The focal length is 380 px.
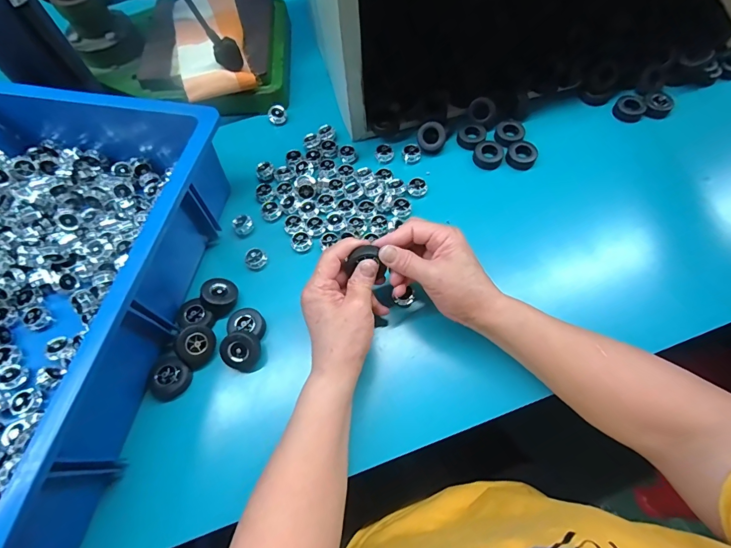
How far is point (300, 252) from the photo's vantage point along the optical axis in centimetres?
44.6

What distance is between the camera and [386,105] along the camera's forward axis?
1.702 ft

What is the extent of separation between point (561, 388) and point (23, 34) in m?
0.67

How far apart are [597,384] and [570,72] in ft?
1.47

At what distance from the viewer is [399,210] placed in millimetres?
461

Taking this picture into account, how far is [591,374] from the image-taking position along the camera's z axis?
314mm

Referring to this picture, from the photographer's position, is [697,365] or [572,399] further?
[697,365]

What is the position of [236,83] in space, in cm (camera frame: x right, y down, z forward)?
(-17.3, -25.7, 51.3)

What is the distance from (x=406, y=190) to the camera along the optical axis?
1.559 feet

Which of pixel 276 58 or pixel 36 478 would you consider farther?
pixel 276 58

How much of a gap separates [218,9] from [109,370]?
1.729ft

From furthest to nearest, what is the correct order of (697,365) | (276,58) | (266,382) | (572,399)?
(697,365), (276,58), (266,382), (572,399)

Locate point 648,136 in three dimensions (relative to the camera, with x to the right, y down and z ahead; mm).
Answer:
(395, -193, 524)

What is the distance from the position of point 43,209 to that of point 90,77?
0.635 feet

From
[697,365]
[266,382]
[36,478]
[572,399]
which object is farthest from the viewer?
[697,365]

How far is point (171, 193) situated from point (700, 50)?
713mm

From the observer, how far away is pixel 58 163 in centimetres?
45.9

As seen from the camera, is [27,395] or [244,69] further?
[244,69]

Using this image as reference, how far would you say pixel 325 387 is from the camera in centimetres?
31.5

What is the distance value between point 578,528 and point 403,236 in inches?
10.09

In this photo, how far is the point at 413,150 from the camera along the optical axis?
502 mm

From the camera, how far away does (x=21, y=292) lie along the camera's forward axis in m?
0.41

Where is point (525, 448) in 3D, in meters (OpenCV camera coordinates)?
(0.244, 0.266, 0.573)
